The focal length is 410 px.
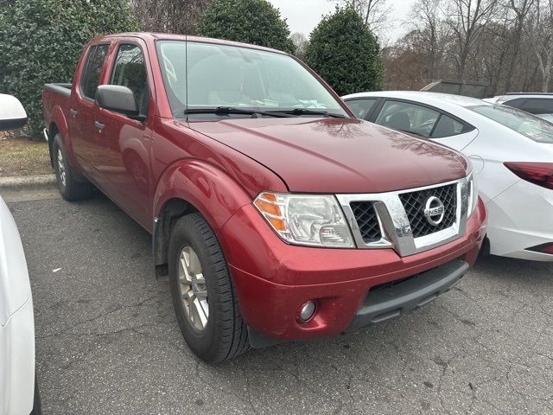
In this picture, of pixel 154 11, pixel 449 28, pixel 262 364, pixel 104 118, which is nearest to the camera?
pixel 262 364

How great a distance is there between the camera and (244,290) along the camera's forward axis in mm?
1786

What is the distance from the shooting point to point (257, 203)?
179cm

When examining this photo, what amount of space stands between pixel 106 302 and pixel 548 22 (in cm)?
3431

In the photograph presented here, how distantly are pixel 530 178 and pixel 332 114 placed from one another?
62.9 inches

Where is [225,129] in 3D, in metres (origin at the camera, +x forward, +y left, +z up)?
(2.30, 0.29, 0.44)

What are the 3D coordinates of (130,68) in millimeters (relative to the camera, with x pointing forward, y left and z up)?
(3051, 1089, 1038)

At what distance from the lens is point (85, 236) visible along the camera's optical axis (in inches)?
150

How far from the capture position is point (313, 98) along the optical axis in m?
3.17

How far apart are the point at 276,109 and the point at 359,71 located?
6.44 metres

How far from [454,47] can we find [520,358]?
3813cm

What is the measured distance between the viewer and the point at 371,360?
2.37 meters

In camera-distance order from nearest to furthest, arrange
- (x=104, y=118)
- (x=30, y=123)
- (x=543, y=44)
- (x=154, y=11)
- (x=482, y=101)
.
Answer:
(x=104, y=118) < (x=482, y=101) < (x=30, y=123) < (x=154, y=11) < (x=543, y=44)

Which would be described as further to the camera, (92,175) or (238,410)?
(92,175)

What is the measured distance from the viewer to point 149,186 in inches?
104

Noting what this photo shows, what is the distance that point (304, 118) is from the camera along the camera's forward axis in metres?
2.75

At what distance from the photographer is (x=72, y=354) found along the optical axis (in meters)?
2.26

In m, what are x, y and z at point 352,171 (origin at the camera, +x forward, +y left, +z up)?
(1.88, -0.35, 0.17)

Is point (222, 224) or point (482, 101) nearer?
point (222, 224)

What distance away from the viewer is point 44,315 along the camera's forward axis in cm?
261

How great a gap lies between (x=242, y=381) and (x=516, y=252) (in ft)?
7.97

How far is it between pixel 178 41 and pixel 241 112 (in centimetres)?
83

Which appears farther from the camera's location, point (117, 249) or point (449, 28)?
point (449, 28)
